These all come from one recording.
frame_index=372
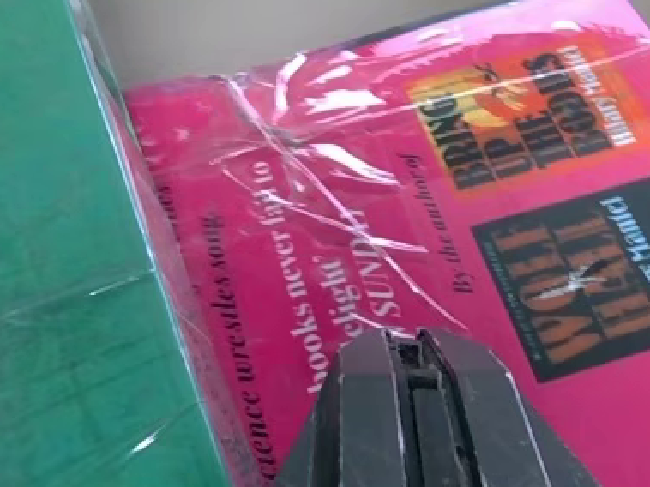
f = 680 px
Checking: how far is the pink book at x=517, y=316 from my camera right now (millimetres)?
116 millimetres

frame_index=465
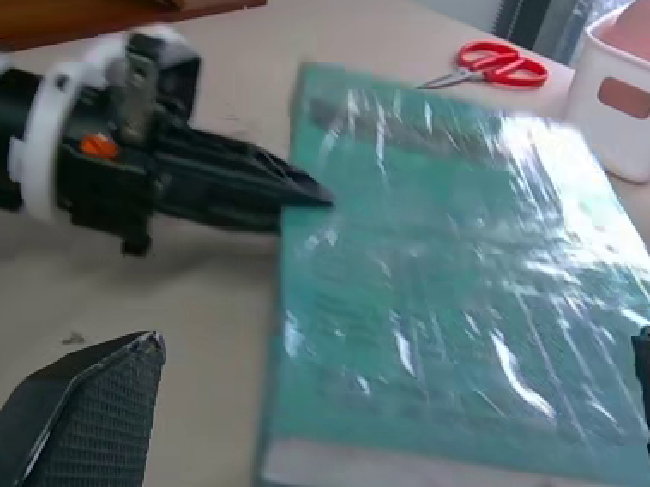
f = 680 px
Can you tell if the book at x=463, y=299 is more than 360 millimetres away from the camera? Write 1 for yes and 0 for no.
0

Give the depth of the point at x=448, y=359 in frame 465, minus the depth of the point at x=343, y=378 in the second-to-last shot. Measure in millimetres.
132 millimetres

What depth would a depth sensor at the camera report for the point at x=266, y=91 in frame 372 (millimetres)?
135 millimetres

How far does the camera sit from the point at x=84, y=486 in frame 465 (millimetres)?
72 millimetres

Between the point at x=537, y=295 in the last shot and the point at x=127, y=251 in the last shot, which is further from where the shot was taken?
the point at x=127, y=251 in the last shot

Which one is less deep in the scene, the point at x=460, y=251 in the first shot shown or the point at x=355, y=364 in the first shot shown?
the point at x=355, y=364 in the first shot shown

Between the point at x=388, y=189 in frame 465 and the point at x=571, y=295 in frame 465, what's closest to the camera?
the point at x=571, y=295 in frame 465

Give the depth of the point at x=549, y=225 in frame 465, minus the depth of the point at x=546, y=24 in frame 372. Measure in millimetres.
138 millimetres

